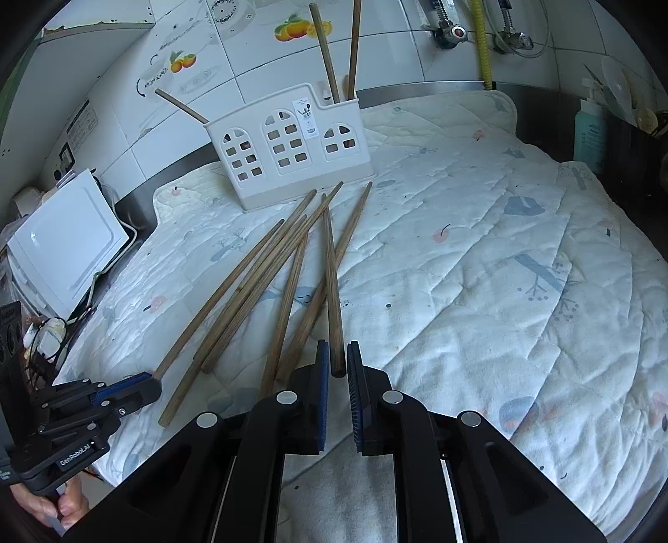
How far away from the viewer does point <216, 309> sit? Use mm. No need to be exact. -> 200 millimetres
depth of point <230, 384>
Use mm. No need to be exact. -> 143 millimetres
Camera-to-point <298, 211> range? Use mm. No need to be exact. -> 283 millimetres
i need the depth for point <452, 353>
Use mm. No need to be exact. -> 118 millimetres
